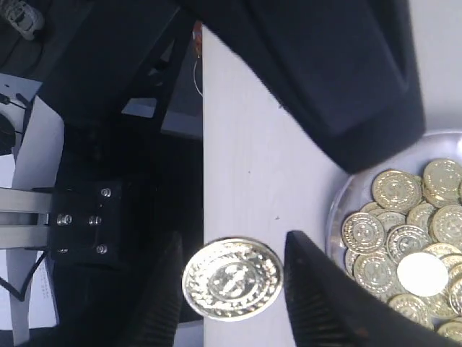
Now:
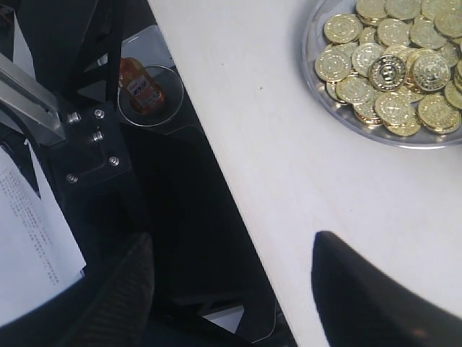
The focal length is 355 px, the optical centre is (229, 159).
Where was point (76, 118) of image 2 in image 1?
[65, 222]
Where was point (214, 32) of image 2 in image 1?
[255, 133]
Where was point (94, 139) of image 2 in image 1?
[90, 222]
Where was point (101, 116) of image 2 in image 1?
[107, 195]
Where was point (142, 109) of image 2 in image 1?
hidden
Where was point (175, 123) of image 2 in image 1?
hidden
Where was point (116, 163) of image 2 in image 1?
[103, 251]
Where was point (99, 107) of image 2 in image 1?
[108, 185]
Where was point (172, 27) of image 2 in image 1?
[216, 107]
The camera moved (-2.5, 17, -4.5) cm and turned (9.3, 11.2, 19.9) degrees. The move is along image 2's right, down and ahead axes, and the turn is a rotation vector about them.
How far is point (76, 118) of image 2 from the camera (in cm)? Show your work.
Match in image 1: (65, 222)
Lens distortion: small
Corrected for the turn = (65, 222) rotated by (-9.3, -11.2, -19.9) degrees = (9, 370)
Shift in y = 370 - 118 = 252 px
Pixels from centre = 370 - 159 = 211 px
Depth = (focal length * move down - pixels from centre * move ahead) / shift = (355 * 17 - 211 * (-4.5)) / 252 = (6035 - (-949.5)) / 252 = 6984.5 / 252 = 27.7 cm
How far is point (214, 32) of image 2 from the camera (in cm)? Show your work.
Match in image 1: (255, 133)
Lens distortion: small
Corrected for the turn = (255, 133) rotated by (-9.3, -11.2, -19.9) degrees = (186, 195)
Shift in y = 195 - 32 = 163 px
Pixels from centre = 195 - 159 = 36 px
Depth = (focal length * move down - pixels from centre * move ahead) / shift = (355 * 17 - 36 * (-4.5)) / 163 = (6035 - (-162)) / 163 = 6197 / 163 = 38.0 cm
